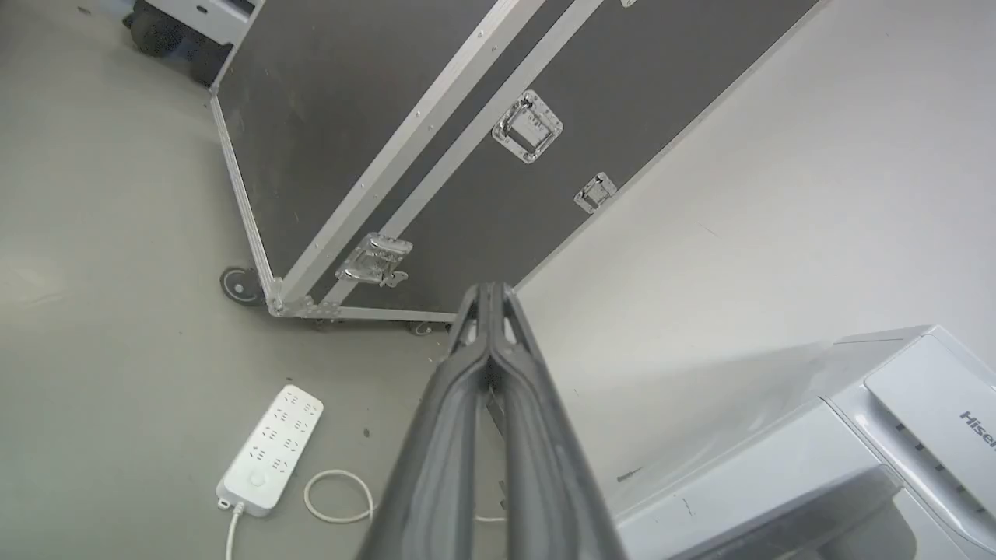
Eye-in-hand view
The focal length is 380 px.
the white power strip longest visible dimension: 25.1cm.
gripper opening for the white power strip: 10.1cm.
estimated depth of the white power strip: 70.3cm.
